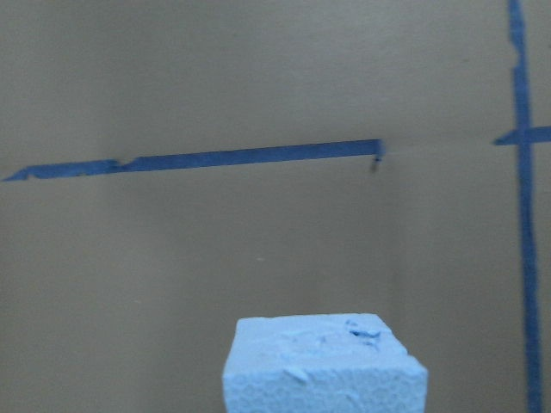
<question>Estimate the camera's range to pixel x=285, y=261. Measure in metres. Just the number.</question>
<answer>0.268</answer>
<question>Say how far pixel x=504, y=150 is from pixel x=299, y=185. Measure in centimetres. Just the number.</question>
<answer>13.6</answer>
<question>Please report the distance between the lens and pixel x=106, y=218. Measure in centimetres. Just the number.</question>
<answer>27.7</answer>
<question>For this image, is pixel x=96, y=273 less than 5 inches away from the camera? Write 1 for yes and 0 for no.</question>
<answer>0</answer>
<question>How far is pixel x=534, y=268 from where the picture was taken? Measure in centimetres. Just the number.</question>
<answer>25.7</answer>
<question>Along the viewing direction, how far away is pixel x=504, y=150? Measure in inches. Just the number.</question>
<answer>10.2</answer>
